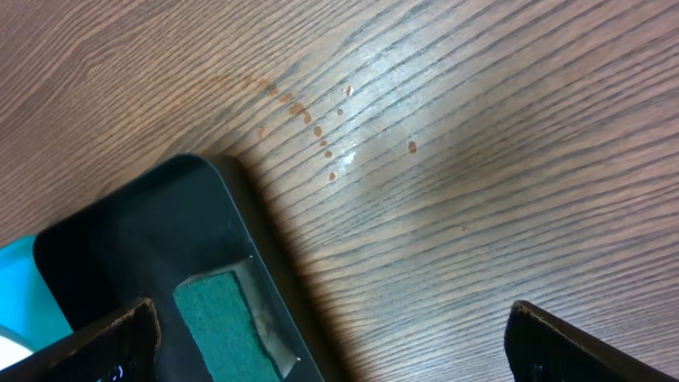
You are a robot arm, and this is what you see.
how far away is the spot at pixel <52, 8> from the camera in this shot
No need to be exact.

Looks like 27 centimetres.

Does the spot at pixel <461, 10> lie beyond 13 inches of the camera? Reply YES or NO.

NO

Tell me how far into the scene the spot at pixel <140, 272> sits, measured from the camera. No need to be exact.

Somewhere near 30 centimetres.

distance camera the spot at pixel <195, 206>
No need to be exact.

The spot at pixel <195, 206> sits about 28 centimetres away.

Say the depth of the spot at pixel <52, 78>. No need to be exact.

It's about 28 centimetres away.

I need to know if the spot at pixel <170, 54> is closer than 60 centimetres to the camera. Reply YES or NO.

YES

